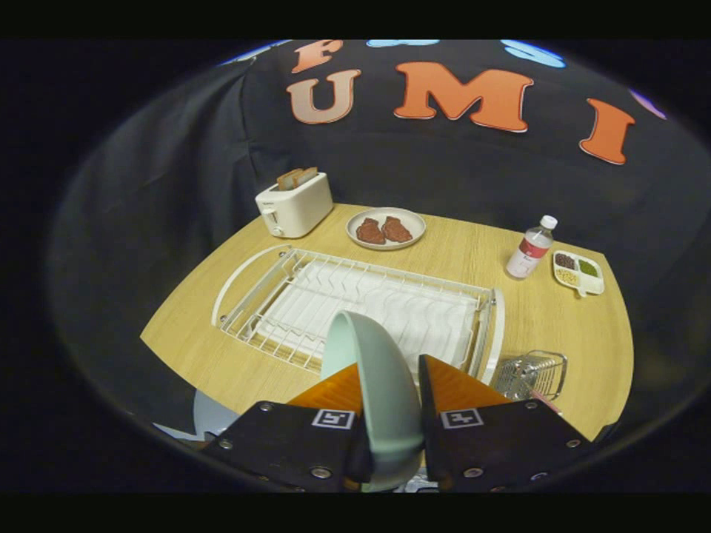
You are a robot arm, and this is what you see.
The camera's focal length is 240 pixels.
[INFO] closer: the plate at (375, 385) or point (535, 158): the plate at (375, 385)
[INFO] camera range gap point (272, 215) over the basket at (532, 373): 29.2 cm
[INFO] viewer distance to the rack at (356, 303): 45.9 cm
[INFO] point (417, 202) farther than point (266, 371) by: 29.0 cm
[INFO] dist the rack at (356, 303) to the basket at (532, 373): 35.2 cm
[INFO] point (271, 237) camera range: 64.4 cm
